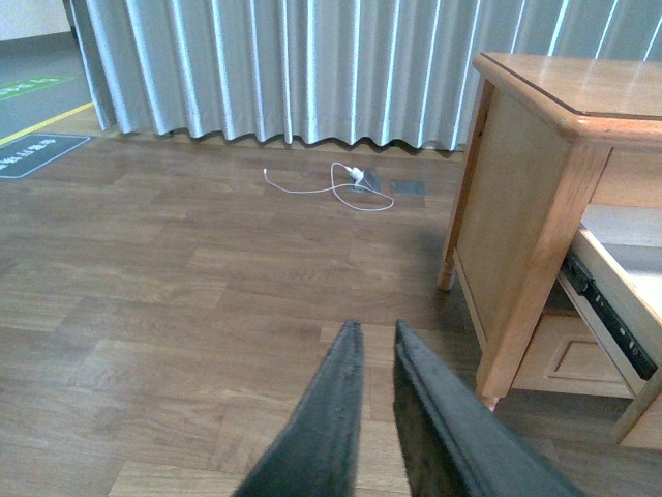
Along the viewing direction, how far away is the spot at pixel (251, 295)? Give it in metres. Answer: 0.96
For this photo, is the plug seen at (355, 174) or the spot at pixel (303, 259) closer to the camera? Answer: spot at pixel (303, 259)
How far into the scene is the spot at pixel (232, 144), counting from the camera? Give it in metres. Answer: 1.77
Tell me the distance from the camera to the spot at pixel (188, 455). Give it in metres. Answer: 0.63
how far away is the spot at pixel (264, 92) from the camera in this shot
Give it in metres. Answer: 1.65
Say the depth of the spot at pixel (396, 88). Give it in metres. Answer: 1.64
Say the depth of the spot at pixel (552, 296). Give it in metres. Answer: 0.51
